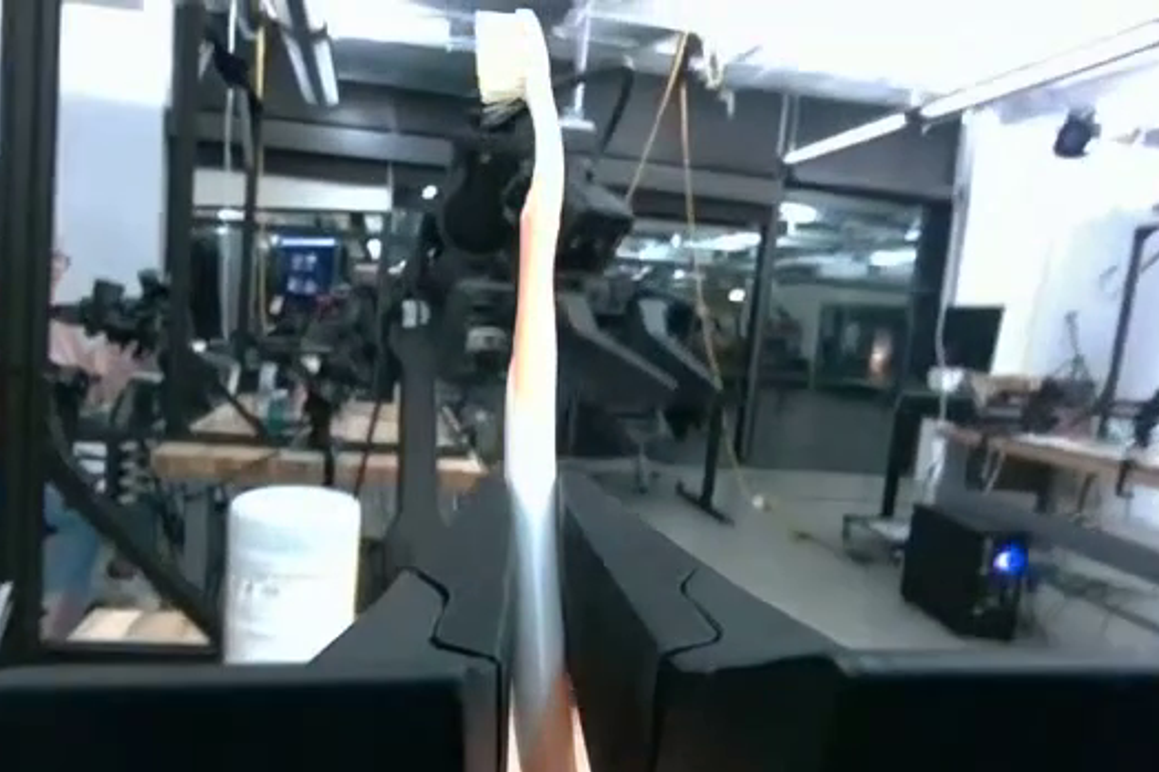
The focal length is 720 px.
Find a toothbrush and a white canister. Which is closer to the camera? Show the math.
Toothbrush: pixel (540, 728), depth ≈ 8.7 cm
White canister: pixel (295, 523), depth ≈ 56.1 cm
Compare the depths: 8.7 < 56.1
Closer: toothbrush
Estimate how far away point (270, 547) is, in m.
0.56
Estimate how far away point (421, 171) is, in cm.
511.6
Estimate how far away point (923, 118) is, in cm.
500.2
